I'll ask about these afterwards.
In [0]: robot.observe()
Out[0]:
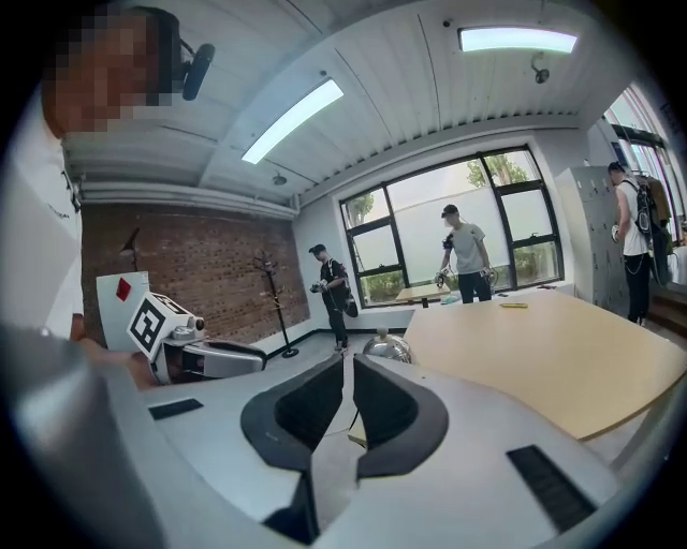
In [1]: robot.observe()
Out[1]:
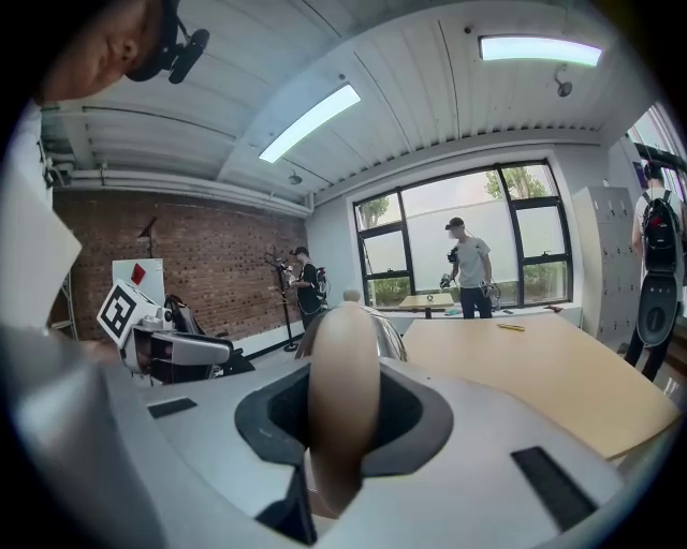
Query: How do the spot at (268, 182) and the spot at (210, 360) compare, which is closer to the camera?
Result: the spot at (210, 360)
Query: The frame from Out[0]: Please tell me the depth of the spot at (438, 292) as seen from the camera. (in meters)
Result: 1.65 m
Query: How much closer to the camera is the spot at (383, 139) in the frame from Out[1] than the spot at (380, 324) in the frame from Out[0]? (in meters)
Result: 0.96 m
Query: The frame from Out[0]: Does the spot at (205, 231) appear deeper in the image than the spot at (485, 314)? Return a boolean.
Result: true
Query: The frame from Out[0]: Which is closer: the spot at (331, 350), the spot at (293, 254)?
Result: the spot at (331, 350)
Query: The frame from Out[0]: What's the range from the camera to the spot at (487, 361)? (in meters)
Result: 0.38 m
